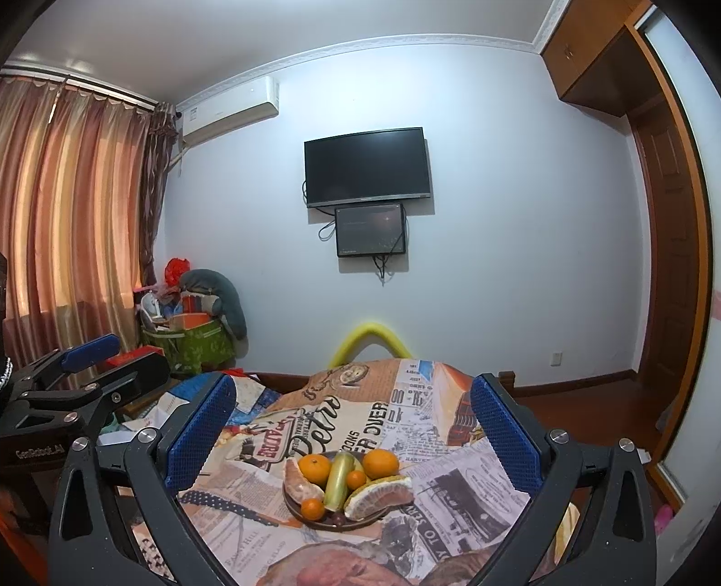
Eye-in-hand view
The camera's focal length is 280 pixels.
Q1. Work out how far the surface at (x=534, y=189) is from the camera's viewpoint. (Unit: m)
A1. about 1.415 m

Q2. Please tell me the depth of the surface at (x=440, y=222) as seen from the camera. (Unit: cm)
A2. about 156.0 cm

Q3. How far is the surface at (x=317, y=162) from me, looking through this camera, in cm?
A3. about 156.8 cm

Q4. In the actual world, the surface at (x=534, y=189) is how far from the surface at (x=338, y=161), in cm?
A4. about 122.2 cm

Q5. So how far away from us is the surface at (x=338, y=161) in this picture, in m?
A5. about 1.544 m

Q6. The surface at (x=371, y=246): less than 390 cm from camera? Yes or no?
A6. yes

